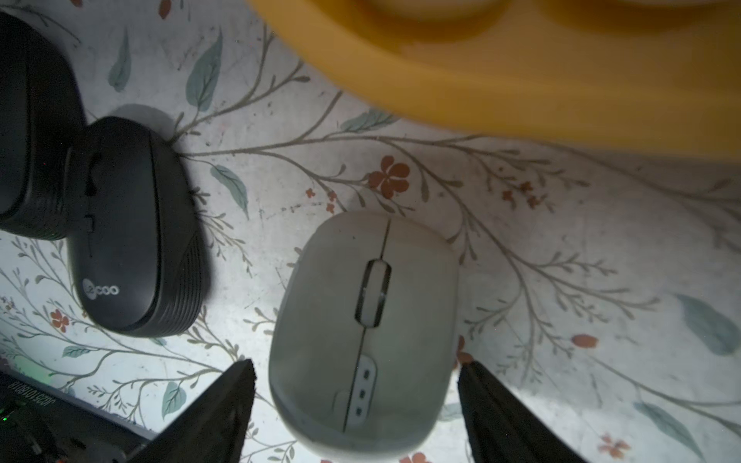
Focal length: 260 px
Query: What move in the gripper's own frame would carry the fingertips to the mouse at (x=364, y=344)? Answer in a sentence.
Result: The mouse at (x=364, y=344) is 0.0 in right, 0.8 in up and 0.2 in back.
